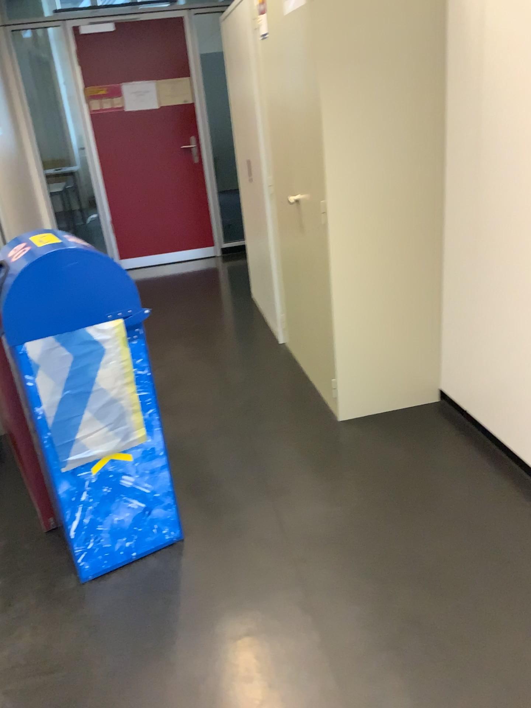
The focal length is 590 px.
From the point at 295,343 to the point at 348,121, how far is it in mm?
1367

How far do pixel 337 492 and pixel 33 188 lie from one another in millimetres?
3474

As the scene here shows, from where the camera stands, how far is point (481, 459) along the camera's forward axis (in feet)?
7.66

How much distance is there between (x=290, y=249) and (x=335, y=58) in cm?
110

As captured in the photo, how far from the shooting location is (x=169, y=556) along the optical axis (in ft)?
6.59

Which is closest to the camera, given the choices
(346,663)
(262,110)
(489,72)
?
(346,663)

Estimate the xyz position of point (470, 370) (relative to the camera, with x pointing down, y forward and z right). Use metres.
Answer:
(0.10, 2.46, 0.86)

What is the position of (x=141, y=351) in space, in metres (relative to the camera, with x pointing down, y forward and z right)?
(0.02, 1.81, -0.38)

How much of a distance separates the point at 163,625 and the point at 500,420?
142cm

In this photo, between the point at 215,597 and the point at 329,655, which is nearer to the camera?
the point at 329,655

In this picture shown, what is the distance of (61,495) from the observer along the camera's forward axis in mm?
1820

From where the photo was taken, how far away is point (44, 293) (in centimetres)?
159

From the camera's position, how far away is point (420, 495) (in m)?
2.17

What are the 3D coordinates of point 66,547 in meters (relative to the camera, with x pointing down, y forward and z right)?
(0.72, 2.10, -0.71)

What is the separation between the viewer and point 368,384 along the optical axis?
2.69m

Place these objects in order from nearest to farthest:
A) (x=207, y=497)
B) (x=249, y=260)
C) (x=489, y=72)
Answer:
(x=489, y=72), (x=207, y=497), (x=249, y=260)

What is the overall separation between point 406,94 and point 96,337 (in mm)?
1488

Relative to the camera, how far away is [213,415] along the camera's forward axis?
9.41 feet

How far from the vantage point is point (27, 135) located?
450 centimetres

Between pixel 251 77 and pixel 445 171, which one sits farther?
pixel 251 77

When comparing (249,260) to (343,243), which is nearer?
(343,243)

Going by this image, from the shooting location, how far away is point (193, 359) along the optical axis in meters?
3.50

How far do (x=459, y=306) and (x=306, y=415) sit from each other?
2.80ft
